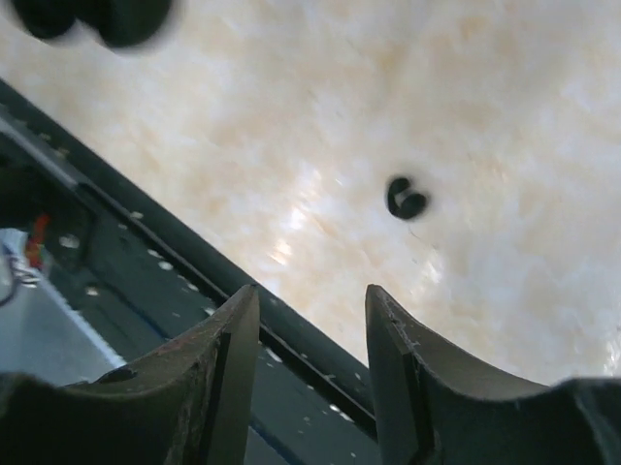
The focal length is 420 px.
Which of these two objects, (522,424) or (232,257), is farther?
(232,257)

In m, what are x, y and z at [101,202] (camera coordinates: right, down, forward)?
(-0.200, -0.028, 0.408)

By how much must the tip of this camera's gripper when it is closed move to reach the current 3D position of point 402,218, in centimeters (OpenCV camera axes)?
(5.4, -3.0, 9.9)

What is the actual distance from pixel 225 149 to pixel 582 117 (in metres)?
0.233

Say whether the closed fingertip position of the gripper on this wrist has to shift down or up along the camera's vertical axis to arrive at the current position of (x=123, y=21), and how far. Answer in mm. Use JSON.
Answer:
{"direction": "up", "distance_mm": 85}

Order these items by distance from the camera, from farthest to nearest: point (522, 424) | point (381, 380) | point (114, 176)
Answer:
point (114, 176)
point (381, 380)
point (522, 424)

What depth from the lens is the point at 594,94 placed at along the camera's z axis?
20.1 centimetres

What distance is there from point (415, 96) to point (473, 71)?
1.35 inches

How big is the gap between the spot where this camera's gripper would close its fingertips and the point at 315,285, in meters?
0.143

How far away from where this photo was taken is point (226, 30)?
314 mm

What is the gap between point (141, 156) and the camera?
14.62 inches

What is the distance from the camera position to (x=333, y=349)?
29.1cm

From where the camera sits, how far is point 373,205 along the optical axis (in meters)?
0.265

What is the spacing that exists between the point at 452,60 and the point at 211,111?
0.183m

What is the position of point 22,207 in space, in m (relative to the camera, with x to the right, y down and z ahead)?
(-0.283, -0.024, 0.419)

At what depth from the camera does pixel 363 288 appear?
0.273 metres

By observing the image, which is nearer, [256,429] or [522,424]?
[522,424]

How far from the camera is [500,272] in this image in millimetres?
230

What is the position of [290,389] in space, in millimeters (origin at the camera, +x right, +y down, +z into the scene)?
(-14, 116, 307)

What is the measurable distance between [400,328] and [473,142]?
166mm

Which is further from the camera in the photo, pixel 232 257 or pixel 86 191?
pixel 86 191

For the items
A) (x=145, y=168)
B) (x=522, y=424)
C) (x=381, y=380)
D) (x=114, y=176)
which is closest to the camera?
(x=522, y=424)

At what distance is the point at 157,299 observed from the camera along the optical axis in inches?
14.62

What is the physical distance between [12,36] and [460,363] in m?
0.571

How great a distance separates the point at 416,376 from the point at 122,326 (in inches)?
14.85

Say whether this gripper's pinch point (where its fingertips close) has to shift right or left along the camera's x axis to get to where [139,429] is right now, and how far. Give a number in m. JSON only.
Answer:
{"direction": "left", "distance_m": 0.021}

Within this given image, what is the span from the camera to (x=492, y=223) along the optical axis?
230mm
